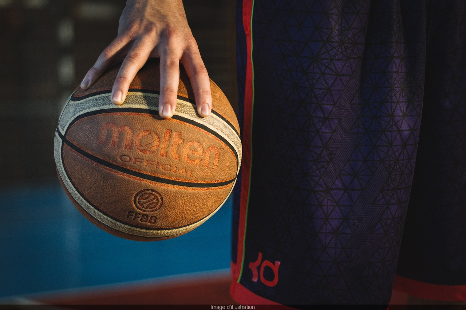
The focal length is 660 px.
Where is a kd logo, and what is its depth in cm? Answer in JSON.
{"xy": [261, 271], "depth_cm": 93.5}
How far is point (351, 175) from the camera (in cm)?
89.4
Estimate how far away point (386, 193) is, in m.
0.897
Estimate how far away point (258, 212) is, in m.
0.941
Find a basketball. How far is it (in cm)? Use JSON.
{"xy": [146, 157], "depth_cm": 83.0}
